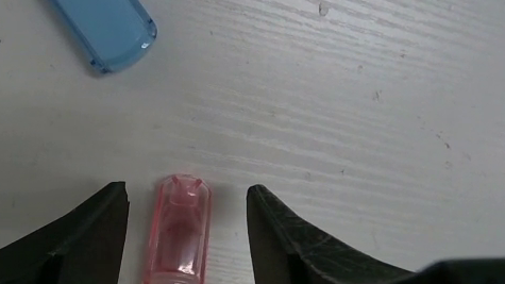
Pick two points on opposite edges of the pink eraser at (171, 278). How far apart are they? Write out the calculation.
True size ≈ 2.4 cm
Endpoints: (143, 275), (204, 283)
Size in pixels = √((204 - 143)² + (283 - 275)²) = 62 px
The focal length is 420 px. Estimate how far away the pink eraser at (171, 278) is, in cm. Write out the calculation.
Depth = focal length × true size / size in pixels = 420 × 2.4 / 62 = 16.3 cm
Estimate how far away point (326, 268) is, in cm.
7.4
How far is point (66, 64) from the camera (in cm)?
15.6
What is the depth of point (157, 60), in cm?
15.9
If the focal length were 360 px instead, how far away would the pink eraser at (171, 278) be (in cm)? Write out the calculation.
Depth = focal length × true size / size in pixels = 360 × 2.4 / 62 = 13.9 cm
